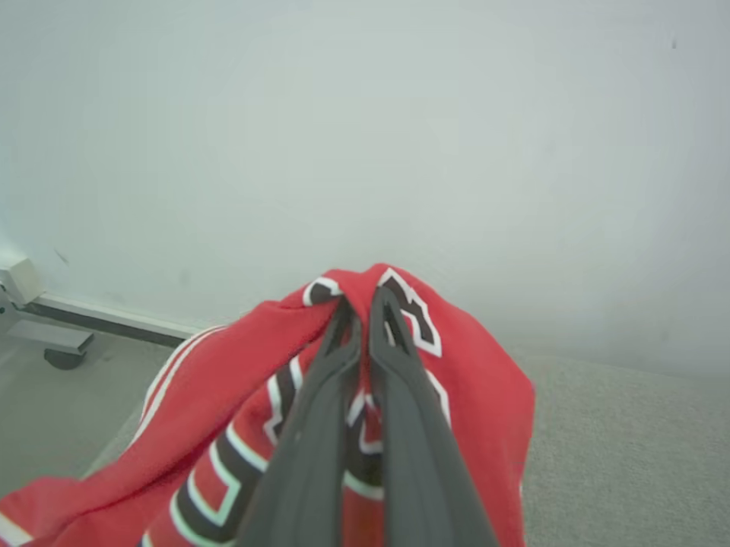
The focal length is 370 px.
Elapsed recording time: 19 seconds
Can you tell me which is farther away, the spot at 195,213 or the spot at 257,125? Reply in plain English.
I think the spot at 195,213.

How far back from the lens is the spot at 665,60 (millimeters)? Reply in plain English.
I'd estimate 293 mm.

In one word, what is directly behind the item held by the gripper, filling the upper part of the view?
Wall

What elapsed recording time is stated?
19 seconds

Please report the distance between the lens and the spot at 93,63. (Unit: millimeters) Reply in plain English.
The camera is 377 mm from the spot at 93,63.

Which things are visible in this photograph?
Red fabric, gripper fingers, pale wall, grey surface

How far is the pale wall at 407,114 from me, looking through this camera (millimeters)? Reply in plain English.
That's 352 mm.

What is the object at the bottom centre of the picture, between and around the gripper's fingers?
It is a red piece of fabric with black and white markings.

